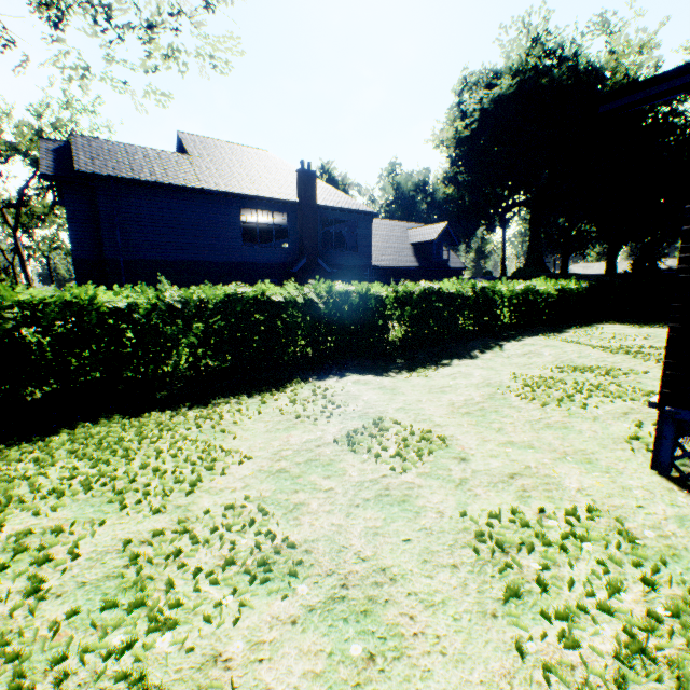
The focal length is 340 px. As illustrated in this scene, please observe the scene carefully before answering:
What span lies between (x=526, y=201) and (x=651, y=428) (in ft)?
183

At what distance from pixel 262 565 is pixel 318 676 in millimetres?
1028

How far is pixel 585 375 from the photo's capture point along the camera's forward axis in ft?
30.4

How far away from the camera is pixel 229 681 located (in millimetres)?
2137

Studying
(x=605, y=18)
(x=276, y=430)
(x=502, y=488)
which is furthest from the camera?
(x=605, y=18)

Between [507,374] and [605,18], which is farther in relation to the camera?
[605,18]

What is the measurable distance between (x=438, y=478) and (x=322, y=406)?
9.63 feet

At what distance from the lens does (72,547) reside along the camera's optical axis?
324 cm

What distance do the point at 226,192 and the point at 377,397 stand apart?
15090 mm

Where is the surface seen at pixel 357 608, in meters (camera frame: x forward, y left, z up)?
(2.59, -0.09, -1.98)

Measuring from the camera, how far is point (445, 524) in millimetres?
3449

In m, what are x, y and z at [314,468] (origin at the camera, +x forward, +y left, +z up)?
(4.57, 0.41, -1.63)

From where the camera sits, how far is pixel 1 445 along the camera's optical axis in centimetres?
533

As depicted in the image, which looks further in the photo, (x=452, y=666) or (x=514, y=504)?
(x=514, y=504)

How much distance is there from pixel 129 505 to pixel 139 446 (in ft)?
5.30

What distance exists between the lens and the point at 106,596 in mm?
2703

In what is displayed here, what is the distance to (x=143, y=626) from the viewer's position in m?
2.50

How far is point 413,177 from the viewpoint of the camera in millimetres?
69125

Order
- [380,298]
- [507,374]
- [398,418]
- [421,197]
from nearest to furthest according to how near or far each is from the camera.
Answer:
[398,418] → [507,374] → [380,298] → [421,197]

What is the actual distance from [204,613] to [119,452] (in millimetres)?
3543

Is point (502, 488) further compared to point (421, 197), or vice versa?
point (421, 197)

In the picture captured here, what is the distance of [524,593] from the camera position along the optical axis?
2.67m

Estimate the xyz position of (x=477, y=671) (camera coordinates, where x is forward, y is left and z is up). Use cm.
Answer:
(215, -82, -204)
